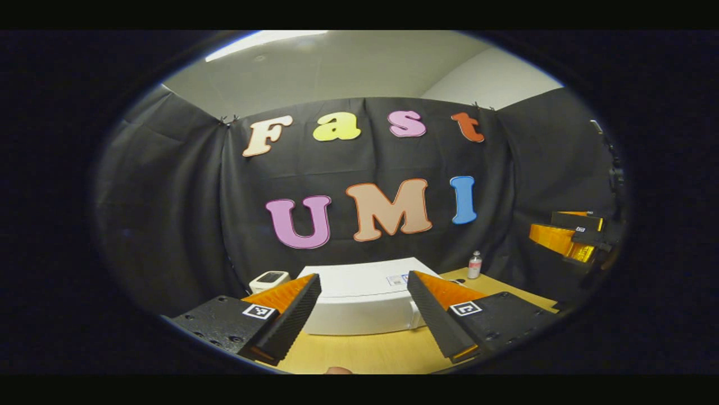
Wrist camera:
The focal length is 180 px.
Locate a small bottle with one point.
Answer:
(476, 264)
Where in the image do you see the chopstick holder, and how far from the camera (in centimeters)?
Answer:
Not in the image
